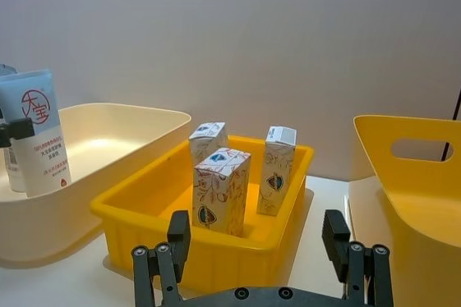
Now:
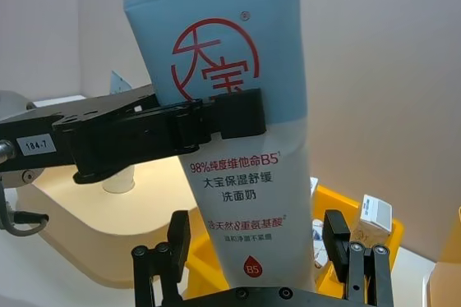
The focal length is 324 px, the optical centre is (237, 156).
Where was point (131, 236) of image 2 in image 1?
[32, 198]
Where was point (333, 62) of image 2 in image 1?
[220, 19]
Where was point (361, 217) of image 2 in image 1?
[266, 140]
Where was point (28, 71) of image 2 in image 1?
out of view
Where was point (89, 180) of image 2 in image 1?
moved
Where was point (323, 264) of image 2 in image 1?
[228, 174]
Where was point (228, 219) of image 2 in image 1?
moved
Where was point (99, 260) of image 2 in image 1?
[3, 237]
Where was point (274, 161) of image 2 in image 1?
moved
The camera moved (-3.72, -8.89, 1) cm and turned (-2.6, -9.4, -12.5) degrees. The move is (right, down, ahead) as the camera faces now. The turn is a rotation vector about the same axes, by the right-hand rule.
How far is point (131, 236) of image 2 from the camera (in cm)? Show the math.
Same point in image 1: (32, 198)
Lens distortion: small
With the camera's turn undone = (32, 198) rotated by (2.6, 9.4, 12.5) degrees = (98, 144)
Disparity in y = 144 − 236 = -92 px
Pixels from centre = 144 − 156 = -12 px
Depth = (focal length × move down − pixels from centre × move ahead) ÷ disparity = (324 × (-8.89) − (-12) × 1) ÷ (-92) = (-2880.36 − (-12)) ÷ (-92) = -2868.36 ÷ (-92) = 31.2 cm
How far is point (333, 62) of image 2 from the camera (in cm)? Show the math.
Same point in image 1: (220, 19)
Lens distortion: small
With the camera's turn undone = (220, 19) rotated by (2.6, 9.4, 12.5) degrees = (306, 5)
Disparity in y = 5 − 62 = -57 px
Pixels from centre = 5 − 156 = -151 px
Depth = (focal length × move down − pixels from centre × move ahead) ÷ disparity = (324 × (-8.89) − (-151) × 1) ÷ (-57) = (-2880.36 − (-151)) ÷ (-57) = -2729.36 ÷ (-57) = 47.9 cm
